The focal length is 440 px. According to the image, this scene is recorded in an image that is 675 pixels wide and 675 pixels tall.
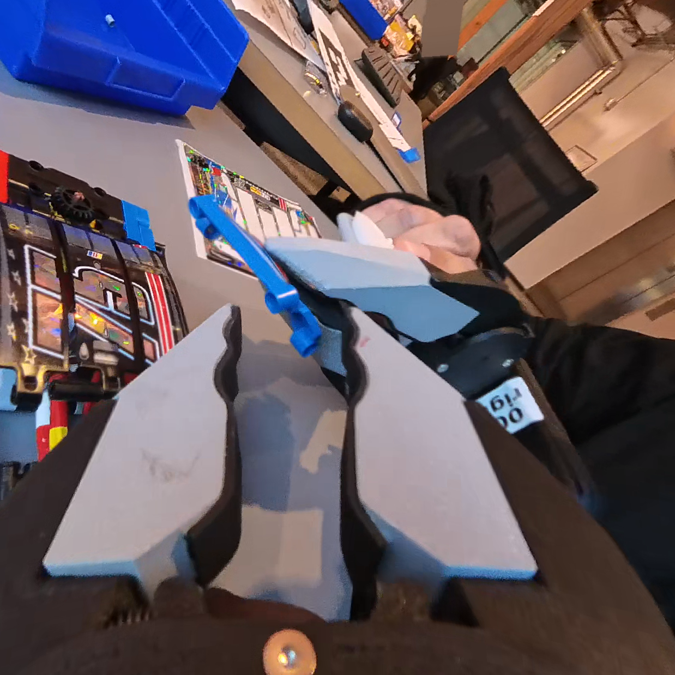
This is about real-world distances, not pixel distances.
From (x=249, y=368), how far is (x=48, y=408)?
0.494 ft

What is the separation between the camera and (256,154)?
1.829ft

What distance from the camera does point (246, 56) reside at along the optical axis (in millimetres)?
522

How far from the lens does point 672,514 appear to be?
30.1cm

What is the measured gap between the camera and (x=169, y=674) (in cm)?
4.5

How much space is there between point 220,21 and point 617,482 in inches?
20.84

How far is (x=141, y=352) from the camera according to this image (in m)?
0.167

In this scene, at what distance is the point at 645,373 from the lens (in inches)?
15.23

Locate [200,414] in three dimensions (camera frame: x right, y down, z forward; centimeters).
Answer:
(-2.9, 1.6, 8.7)

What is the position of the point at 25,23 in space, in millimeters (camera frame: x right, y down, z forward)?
(-208, -206, 276)

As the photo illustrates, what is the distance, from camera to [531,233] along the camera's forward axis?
1.343 metres

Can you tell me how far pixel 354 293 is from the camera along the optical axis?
6.37 inches

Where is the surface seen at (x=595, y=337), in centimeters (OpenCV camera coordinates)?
(23.1, 0.2, 43.1)

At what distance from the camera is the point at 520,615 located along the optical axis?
59 millimetres
